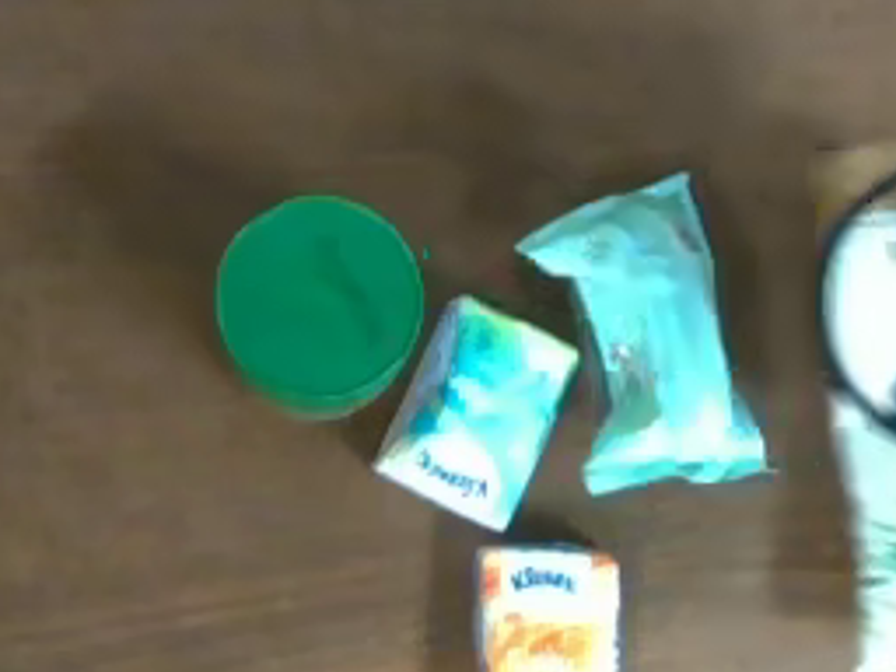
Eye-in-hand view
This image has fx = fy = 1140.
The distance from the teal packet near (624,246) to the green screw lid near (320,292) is five inches.
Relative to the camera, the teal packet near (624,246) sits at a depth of seventeen inches.
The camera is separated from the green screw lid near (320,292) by fourteen inches.
